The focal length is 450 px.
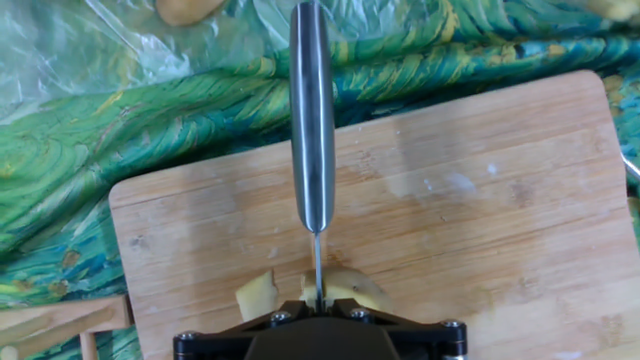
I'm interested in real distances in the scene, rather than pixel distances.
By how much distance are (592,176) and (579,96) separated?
52 millimetres

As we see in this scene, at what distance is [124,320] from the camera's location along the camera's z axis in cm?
29.3

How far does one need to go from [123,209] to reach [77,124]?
0.072 metres

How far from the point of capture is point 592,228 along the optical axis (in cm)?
28.8

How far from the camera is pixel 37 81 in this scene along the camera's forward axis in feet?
1.027

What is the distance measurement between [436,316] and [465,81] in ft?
0.498

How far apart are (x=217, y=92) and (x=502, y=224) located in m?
0.205

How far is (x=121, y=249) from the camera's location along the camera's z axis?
0.970 ft

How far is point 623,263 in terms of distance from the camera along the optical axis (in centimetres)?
28.6

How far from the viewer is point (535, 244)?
0.289 metres

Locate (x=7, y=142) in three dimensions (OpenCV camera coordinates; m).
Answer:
(-0.221, -0.030, 0.314)

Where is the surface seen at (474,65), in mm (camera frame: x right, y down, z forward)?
(95, -76, 287)

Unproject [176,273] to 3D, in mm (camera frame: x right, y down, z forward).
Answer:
(-96, 57, 293)

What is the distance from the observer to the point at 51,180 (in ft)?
1.016

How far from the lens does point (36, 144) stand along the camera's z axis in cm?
31.4

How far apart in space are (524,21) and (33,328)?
382mm

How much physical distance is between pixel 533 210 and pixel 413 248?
8.0cm

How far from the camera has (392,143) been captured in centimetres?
29.4
